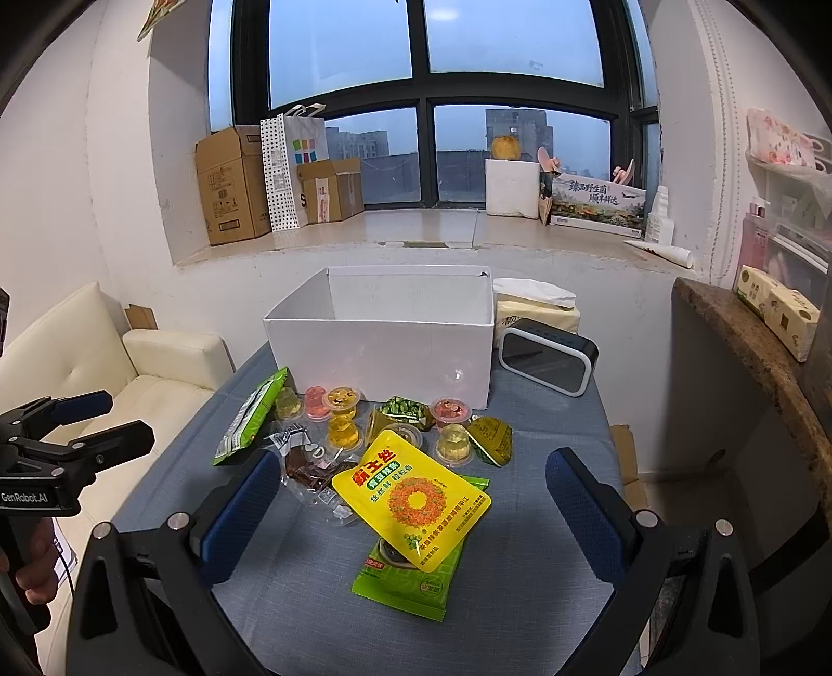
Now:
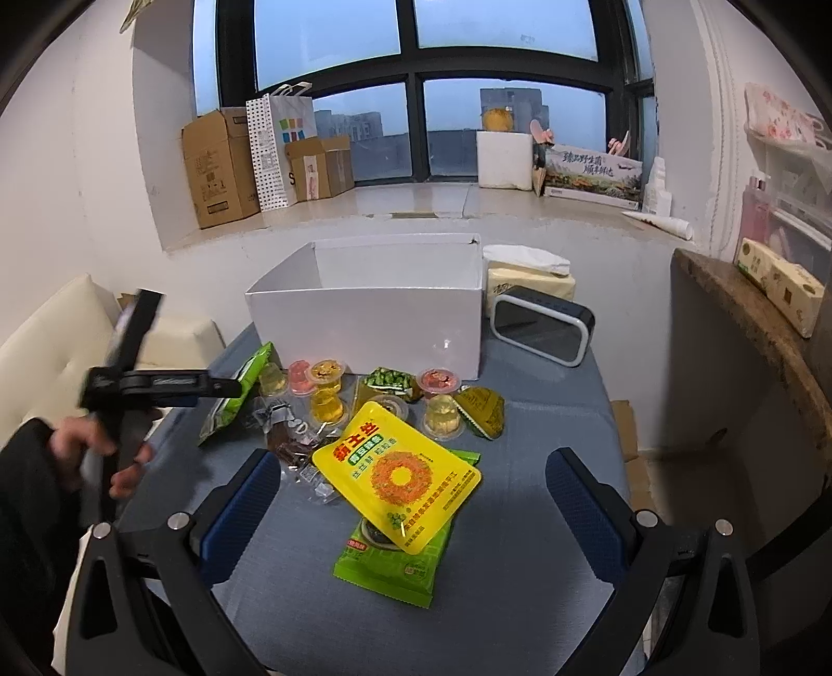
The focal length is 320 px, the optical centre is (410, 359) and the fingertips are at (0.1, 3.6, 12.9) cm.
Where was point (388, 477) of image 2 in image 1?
[404, 501]
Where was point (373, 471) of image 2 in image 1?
[390, 496]
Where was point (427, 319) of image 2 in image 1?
[439, 351]
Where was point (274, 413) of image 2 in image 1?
[292, 437]
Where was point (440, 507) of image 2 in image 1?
[453, 529]
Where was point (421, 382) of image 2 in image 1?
[434, 412]
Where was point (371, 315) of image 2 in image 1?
[387, 346]
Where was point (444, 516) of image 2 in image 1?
[457, 537]
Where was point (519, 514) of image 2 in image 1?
[525, 535]
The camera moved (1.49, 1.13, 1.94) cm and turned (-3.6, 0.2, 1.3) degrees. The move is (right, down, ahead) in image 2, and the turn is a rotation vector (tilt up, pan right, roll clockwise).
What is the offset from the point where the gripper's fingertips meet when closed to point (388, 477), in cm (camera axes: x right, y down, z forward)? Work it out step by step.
In image 1: (404, 501)
Lens distortion: too large to triangulate
Depth ≈ 24.4 cm
Right of the camera ≈ -1.8 cm
Down from the camera ≈ 9.4 cm
Offset = (right, down, depth) - fingertips = (-1.8, 9.4, 24.4) - (0.1, 3.6, 12.9) = (-1.9, 5.8, 11.5) cm
Between the fingers? no
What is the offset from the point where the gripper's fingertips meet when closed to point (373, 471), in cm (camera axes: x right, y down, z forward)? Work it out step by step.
In image 1: (390, 496)
Lens distortion: too large to triangulate
Depth ≈ 24.7 cm
Right of the camera ≈ -3.0 cm
Down from the camera ≈ 9.1 cm
Offset = (right, down, depth) - fingertips = (-3.0, 9.1, 24.7) - (0.1, 3.6, 12.9) = (-3.1, 5.5, 11.8) cm
Between the fingers? no
